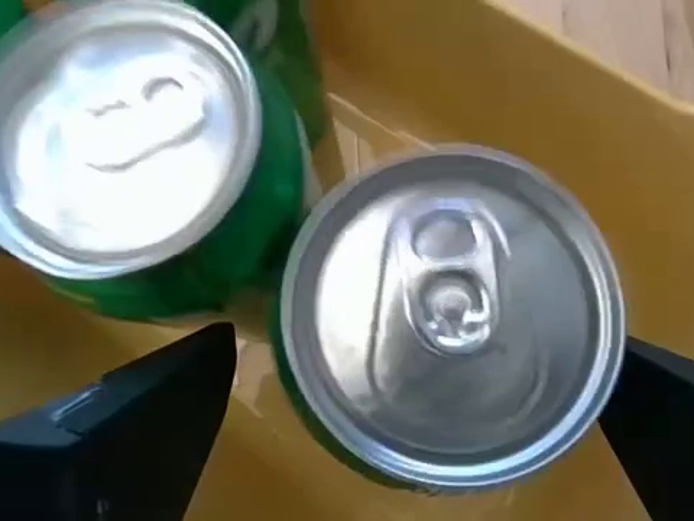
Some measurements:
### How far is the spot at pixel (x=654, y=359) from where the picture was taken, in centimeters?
8.2 centimetres.

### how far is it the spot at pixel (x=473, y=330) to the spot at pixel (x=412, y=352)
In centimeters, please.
1.1 centimetres.

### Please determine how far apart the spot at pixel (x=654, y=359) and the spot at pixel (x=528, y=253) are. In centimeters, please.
3.1 centimetres.

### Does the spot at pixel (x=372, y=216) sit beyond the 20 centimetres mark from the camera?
No.

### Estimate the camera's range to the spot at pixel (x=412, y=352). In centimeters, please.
7.6 centimetres.

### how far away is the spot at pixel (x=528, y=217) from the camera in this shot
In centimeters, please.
8.0 centimetres.

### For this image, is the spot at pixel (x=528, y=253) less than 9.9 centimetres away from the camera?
Yes.

